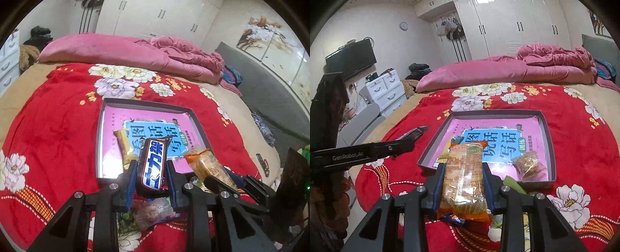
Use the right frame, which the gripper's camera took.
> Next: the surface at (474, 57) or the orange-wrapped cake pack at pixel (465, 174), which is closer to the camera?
the orange-wrapped cake pack at pixel (465, 174)
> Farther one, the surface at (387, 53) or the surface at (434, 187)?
the surface at (387, 53)
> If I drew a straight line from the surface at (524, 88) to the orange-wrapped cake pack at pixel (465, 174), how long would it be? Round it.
50 cm
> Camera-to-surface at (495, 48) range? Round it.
195 cm
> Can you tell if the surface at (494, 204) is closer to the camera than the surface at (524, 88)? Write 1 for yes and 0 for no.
1
